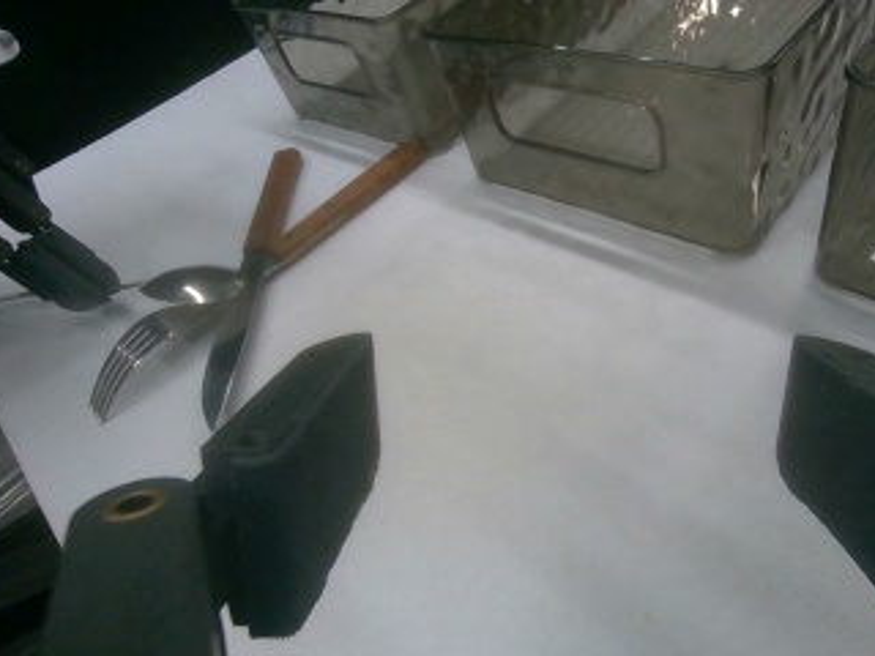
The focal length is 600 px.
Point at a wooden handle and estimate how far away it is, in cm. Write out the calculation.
Location: (406, 157)
Opposite edges: (277, 257), (421, 145)
Span in pixels = sqrt((421 - 277)^2 + (257 - 145)^2) = 182 px
Actual span ≈ 10.0 cm
Distance = focal length * actual span / span in pixels = 600 * 10.0 / 182 = 33.0 cm
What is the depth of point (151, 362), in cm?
26.5
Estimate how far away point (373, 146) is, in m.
0.357
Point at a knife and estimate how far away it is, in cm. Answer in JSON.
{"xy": [272, 252], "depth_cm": 29.3}
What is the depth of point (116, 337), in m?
0.291
